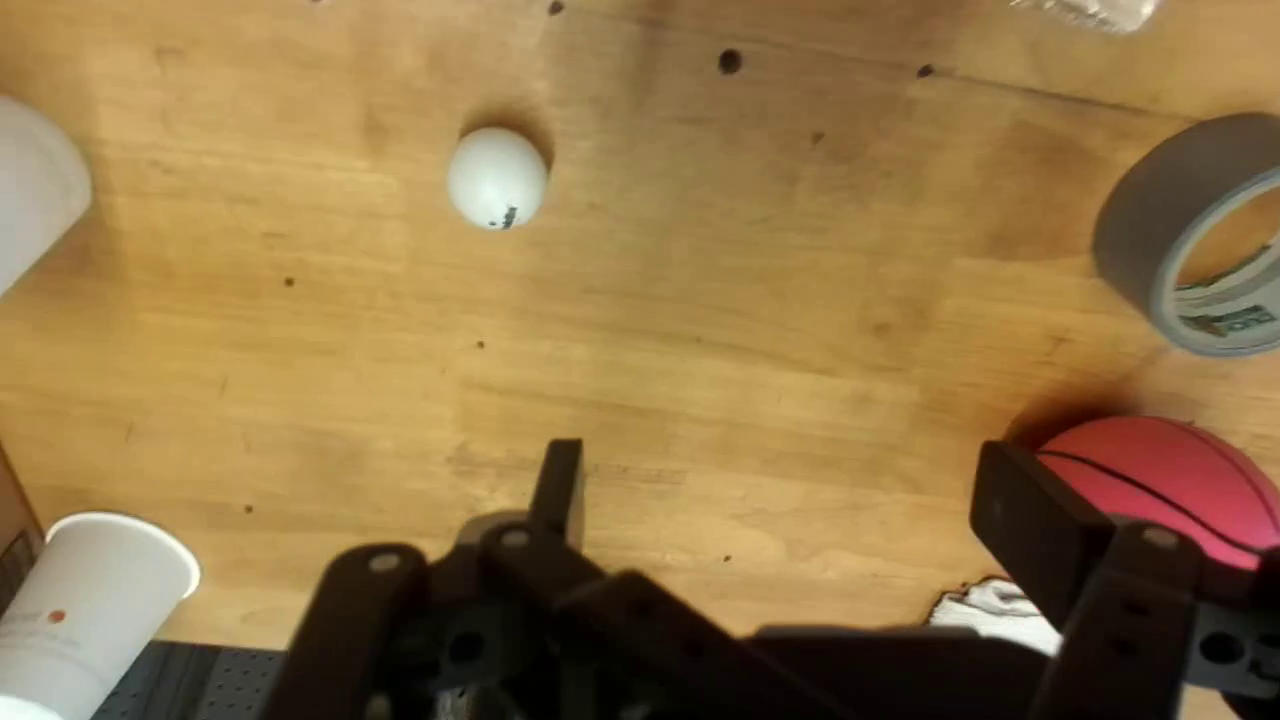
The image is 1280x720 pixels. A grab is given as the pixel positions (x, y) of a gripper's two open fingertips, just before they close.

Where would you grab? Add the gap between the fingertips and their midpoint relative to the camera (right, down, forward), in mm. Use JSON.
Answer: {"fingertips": [[435, 132], [569, 197]], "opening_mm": 59, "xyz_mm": [-58, -83, 305]}

